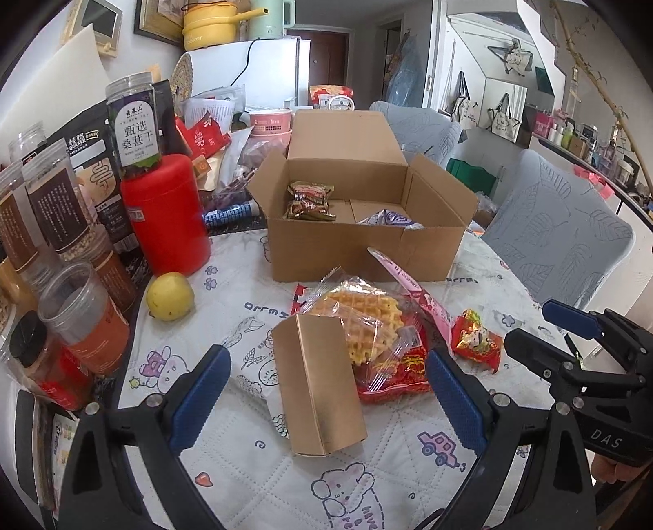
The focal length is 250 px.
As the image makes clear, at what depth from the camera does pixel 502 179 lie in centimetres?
165.7

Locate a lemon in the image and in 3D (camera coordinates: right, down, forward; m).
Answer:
(170, 296), at (-0.164, 0.022, 0.229)

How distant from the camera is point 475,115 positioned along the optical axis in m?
1.572

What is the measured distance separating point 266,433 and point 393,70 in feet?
8.446

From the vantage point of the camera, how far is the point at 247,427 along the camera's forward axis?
0.176 metres

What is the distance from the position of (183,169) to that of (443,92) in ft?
6.817

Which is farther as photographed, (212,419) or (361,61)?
(361,61)

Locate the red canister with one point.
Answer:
(165, 212)

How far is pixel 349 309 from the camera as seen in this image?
224 millimetres

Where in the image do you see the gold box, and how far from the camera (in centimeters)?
[320, 383], 15.1 centimeters

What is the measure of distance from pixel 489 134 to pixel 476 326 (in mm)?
2361

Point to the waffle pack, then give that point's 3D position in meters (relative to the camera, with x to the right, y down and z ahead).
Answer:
(363,322), at (0.033, 0.041, 0.213)

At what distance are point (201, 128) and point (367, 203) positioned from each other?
410 mm

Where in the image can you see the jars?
(61, 228)

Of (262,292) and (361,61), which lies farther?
(361,61)

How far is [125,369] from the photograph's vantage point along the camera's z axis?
186 mm

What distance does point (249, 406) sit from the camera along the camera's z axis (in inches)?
7.49

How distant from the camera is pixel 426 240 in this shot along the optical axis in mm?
264

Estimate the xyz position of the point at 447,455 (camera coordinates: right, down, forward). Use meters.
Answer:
(0.107, 0.156, 0.157)

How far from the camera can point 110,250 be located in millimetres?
205

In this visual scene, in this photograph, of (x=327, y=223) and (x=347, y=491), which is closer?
(x=347, y=491)

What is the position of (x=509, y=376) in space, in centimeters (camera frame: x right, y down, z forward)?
(20.4, 11.2, 20.6)
